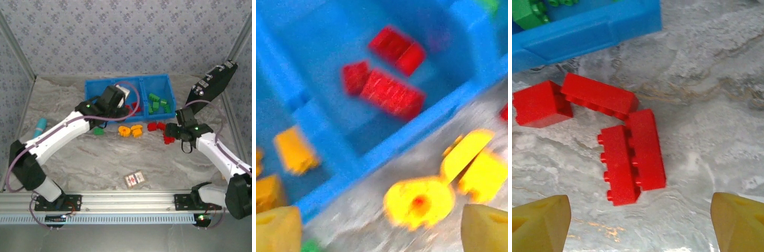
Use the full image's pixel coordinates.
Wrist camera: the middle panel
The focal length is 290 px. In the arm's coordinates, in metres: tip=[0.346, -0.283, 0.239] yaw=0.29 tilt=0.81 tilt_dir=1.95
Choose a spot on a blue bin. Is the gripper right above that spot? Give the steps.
Blue bin: at (333, 157)
Going straight down, the gripper lands at: (400, 220)
Error right in the picture ~ -0.050 m
Error up in the picture ~ 0.047 m
Picture right, in the arm's axes = (cos(yaw), sin(yaw)) = (cos(0.29), sin(0.29)) = (0.958, 0.286)
Picture up, in the arm's axes = (-sin(yaw), cos(yaw)) = (-0.286, 0.958)
Move = error right * picture right + error up * picture up = -0.050 * (0.958, 0.286) + 0.047 * (-0.286, 0.958) = (-0.061, 0.031) m
New position = tip + move = (0.346, -0.283) + (-0.061, 0.031) = (0.285, -0.252) m
Distance to move = sqrt((-0.061)**2 + 0.031**2) = 0.068 m
Lined up (within 0.02 m)? 0.068 >= 0.02, so no
